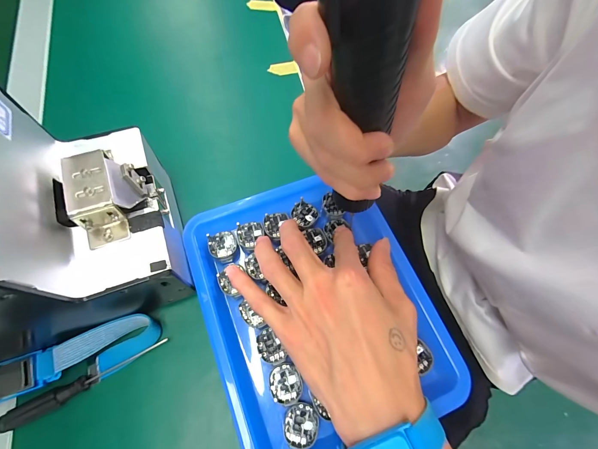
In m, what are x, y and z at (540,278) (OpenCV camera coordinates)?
(0.209, 0.047, 0.253)

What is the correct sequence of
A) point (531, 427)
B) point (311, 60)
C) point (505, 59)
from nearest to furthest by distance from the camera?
point (311, 60) → point (505, 59) → point (531, 427)

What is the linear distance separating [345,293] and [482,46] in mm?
284

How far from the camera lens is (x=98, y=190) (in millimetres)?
178

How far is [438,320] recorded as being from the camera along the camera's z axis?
24.1cm

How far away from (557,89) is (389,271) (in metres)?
0.190

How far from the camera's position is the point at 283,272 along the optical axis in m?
0.205

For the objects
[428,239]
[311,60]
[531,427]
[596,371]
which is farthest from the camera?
[531,427]

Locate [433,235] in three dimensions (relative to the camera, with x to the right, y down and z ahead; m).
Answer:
(0.221, 0.017, 0.479)

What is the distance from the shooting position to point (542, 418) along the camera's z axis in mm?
1009

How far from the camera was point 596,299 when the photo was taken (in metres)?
0.211

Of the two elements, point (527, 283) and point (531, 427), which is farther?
point (531, 427)

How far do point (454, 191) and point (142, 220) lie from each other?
0.361 m

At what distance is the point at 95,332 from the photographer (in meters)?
0.223

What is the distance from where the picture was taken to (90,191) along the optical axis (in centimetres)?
17.7

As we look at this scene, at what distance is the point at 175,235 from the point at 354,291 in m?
0.146

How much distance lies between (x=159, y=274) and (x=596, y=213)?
1.053ft

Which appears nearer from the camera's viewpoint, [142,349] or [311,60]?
[311,60]

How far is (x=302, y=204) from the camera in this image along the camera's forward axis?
0.280m

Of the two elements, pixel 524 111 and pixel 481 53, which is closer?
pixel 524 111

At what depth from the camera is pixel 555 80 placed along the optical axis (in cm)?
22.4

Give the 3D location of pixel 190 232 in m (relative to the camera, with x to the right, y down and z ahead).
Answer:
(-0.093, 0.007, 0.249)

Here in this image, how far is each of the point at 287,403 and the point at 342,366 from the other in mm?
72
